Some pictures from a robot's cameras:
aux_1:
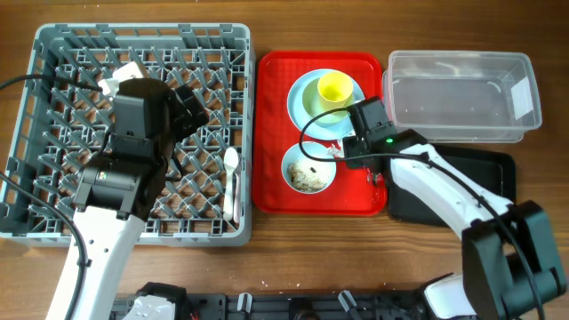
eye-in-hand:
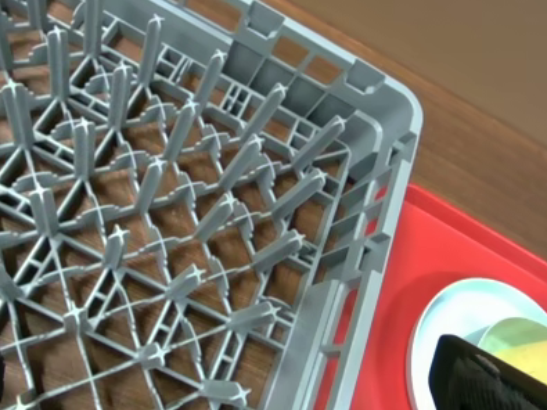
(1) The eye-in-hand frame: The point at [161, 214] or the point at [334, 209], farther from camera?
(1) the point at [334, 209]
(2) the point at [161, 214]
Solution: 1
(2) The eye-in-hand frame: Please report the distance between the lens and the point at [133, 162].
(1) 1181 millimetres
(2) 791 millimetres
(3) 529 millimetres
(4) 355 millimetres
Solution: 4
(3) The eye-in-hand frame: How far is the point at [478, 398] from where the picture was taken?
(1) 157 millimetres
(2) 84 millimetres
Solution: 2
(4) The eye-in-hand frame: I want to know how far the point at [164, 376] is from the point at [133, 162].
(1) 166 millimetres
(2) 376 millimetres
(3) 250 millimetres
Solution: 1
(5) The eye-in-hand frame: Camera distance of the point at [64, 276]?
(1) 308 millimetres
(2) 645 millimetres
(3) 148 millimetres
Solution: 1
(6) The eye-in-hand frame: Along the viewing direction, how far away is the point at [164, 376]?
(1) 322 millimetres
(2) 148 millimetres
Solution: 1
